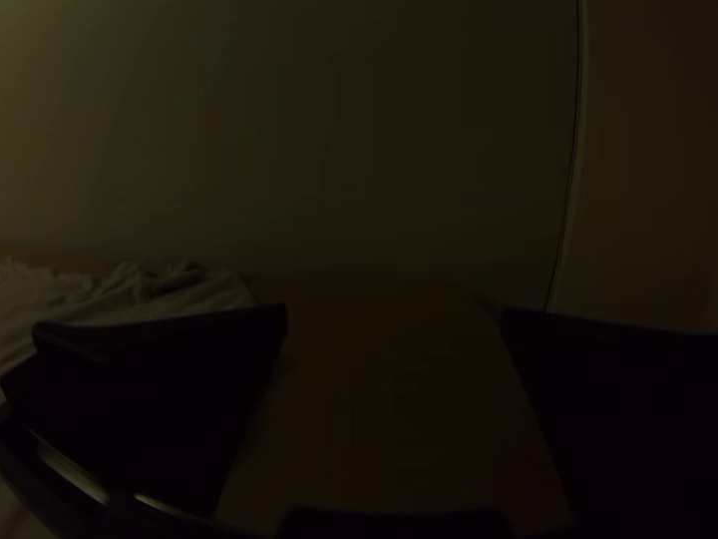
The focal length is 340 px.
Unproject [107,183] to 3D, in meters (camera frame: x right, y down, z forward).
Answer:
(-0.474, -0.139, 0.496)

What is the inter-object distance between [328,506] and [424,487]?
66 millimetres

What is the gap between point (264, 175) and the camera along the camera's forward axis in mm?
534

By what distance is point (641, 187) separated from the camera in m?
0.499

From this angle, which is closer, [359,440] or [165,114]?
[359,440]

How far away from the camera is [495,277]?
65.7 cm

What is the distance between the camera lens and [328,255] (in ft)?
1.949

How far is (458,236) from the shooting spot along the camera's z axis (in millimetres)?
615

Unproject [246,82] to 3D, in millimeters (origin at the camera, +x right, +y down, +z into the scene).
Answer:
(-190, -295, 475)

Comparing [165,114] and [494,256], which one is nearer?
[165,114]

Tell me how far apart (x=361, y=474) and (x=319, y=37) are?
581 mm

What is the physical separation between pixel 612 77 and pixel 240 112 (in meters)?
0.735

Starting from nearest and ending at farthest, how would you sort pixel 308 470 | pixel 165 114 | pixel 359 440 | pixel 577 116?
pixel 308 470 → pixel 359 440 → pixel 165 114 → pixel 577 116

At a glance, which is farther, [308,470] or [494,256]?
[494,256]

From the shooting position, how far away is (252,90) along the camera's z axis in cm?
48.1

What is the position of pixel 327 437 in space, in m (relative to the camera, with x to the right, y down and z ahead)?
(-0.027, 0.131, 0.244)

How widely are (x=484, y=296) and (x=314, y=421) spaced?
1.664 ft

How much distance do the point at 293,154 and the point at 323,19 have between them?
0.237 metres

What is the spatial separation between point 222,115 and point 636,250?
0.824 m

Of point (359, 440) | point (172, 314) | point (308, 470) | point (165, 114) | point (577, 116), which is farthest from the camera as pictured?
point (577, 116)

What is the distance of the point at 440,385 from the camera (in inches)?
12.32

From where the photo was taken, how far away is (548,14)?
0.474m

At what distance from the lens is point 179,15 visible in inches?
16.01
